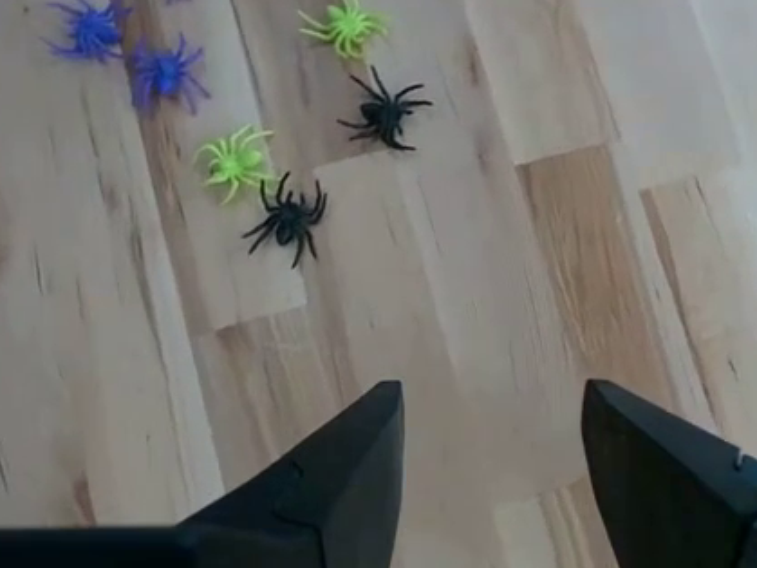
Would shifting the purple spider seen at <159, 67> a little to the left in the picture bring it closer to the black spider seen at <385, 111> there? no
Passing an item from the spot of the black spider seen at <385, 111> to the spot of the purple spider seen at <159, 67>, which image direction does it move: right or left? left
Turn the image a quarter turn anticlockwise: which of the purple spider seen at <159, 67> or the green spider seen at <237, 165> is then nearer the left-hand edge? the purple spider
